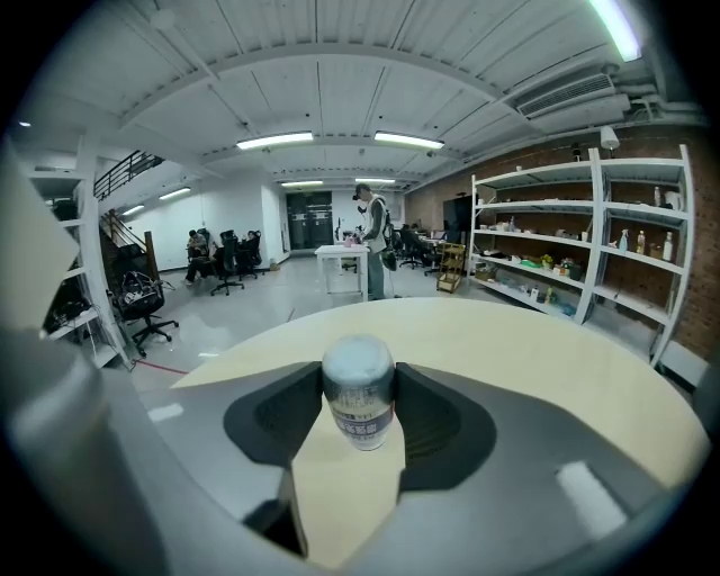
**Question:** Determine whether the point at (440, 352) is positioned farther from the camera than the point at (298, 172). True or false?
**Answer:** false

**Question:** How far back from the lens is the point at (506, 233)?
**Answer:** 194 centimetres

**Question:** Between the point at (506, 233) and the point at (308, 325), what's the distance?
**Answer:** 280 centimetres

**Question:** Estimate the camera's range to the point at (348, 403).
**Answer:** 7 centimetres

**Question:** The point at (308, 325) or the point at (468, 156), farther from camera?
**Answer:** the point at (468, 156)

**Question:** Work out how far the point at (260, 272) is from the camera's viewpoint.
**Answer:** 423 centimetres

